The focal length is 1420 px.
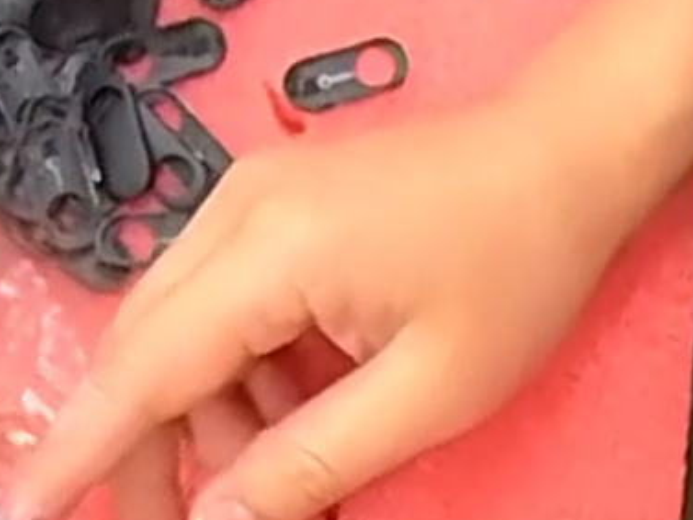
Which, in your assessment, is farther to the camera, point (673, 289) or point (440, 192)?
point (673, 289)

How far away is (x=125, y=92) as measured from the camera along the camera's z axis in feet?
1.129

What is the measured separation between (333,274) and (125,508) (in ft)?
0.256

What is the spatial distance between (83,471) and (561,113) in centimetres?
11.9

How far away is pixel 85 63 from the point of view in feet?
1.147

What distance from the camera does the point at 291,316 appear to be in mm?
274

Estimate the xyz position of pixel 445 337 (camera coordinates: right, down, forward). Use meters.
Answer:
(0.019, 0.015, 0.275)

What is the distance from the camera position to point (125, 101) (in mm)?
344

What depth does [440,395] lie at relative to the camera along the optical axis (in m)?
0.276

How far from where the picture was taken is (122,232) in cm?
34.1

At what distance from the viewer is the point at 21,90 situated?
0.346 m

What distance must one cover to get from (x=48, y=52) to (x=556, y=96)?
13.3 cm

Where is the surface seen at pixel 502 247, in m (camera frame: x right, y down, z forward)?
(0.031, -0.003, 0.280)

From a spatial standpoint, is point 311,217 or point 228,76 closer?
point 311,217

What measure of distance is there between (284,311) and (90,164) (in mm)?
92

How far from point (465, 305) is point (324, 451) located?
4.0 centimetres

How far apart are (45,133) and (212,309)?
0.304ft

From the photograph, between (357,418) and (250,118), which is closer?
(357,418)

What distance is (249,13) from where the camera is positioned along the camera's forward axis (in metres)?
0.356

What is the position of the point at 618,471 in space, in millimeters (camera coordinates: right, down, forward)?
(63, 49, 335)

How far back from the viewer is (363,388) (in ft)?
0.912
